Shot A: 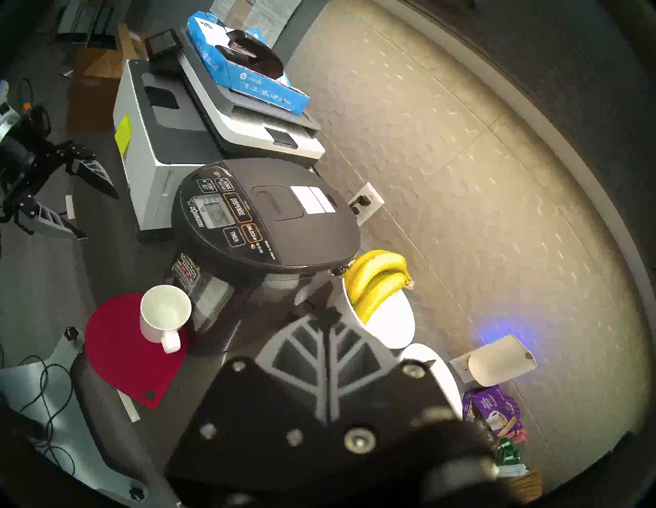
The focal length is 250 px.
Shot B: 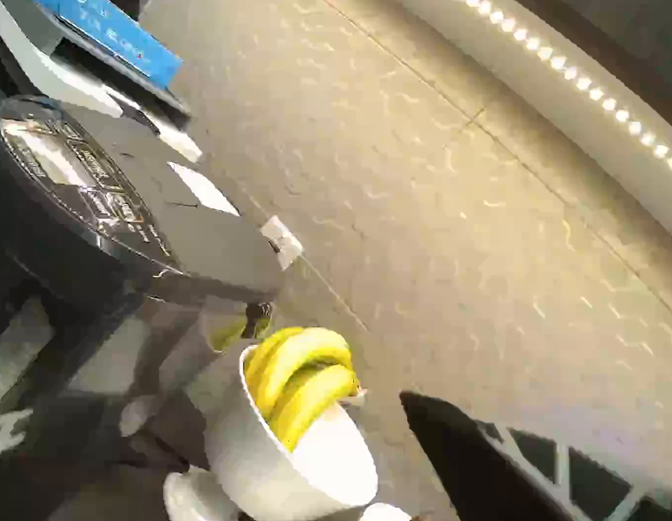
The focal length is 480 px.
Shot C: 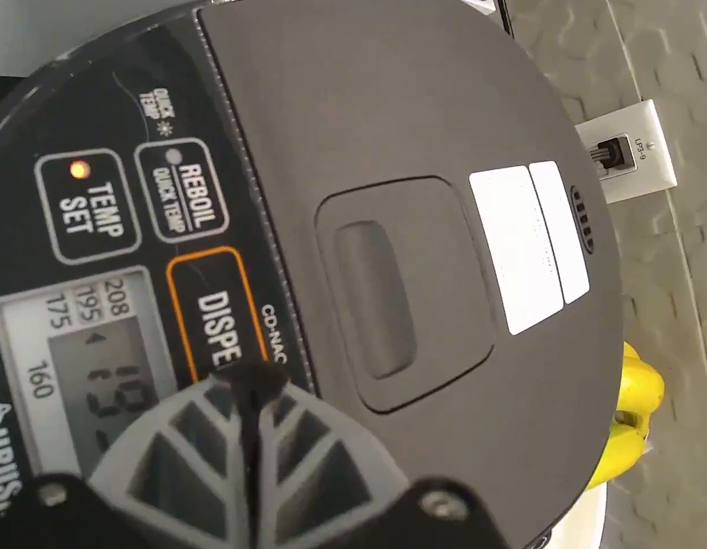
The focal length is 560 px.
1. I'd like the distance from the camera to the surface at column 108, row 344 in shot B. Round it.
The camera is 11 in from the surface at column 108, row 344 in shot B.
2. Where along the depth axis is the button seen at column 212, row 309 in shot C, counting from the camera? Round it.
The camera is 5 in from the button seen at column 212, row 309 in shot C.
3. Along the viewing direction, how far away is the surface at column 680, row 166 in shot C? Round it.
18 in or so.
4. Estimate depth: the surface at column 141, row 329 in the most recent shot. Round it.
I'd estimate 4 in.
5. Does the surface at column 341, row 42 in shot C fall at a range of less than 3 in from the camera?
no
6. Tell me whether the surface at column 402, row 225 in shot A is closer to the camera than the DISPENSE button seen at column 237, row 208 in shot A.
no
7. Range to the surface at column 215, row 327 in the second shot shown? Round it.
The camera is 14 in from the surface at column 215, row 327 in the second shot shown.
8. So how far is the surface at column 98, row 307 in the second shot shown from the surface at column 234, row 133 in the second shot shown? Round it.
23 in or so.
